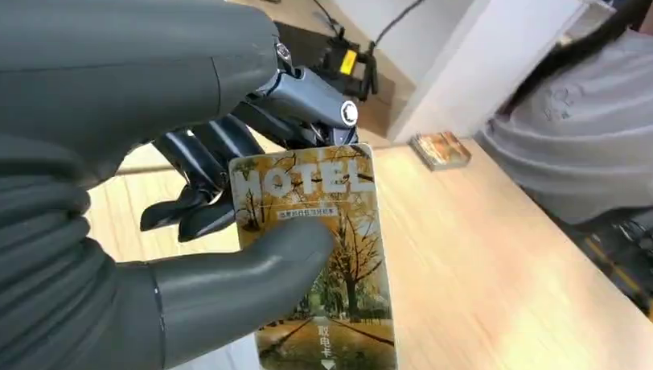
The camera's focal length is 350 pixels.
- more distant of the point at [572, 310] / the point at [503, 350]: The point at [572, 310]
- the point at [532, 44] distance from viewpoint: 45.2 cm
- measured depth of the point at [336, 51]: 44.4 cm
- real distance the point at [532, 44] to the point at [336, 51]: 25.5 cm
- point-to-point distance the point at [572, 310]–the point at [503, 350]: 15.6 cm
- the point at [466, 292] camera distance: 35.1 cm
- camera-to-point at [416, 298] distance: 31.9 cm
